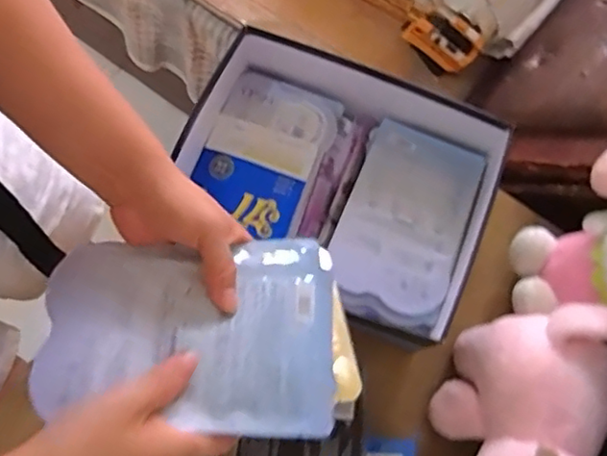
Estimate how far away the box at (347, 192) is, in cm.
61.2
